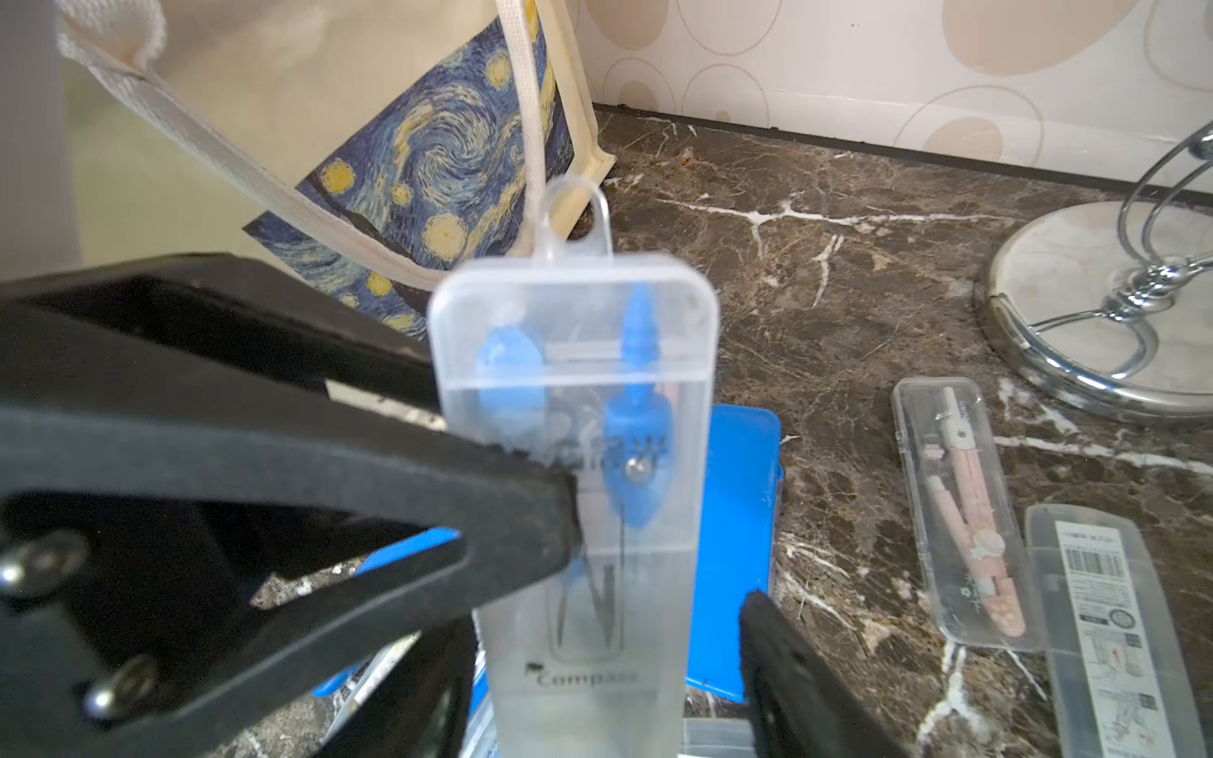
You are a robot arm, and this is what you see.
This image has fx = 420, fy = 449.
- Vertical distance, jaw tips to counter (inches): 8
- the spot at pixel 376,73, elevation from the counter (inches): 8
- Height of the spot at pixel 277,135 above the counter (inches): 9
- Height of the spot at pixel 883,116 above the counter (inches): 0
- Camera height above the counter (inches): 12
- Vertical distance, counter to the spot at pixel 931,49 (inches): 2
